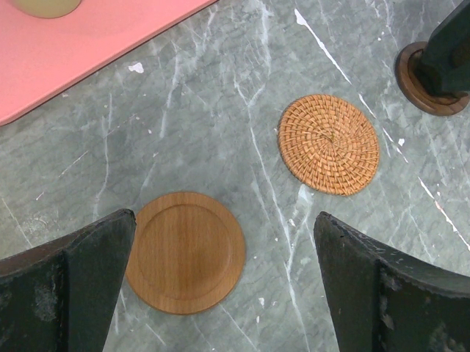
Input: How far must the jaws travel forward to reach the level of the wooden coaster seen at (187,253)?
Output: ~2.5 cm
Input: Estimate the distance between the fingertips and the woven coaster seen at (328,137).
Output: ~17.4 cm
Input: how far is the wooden coaster seen at (187,253) off the gripper centerline, left or right?
Output: left by 3.0 cm
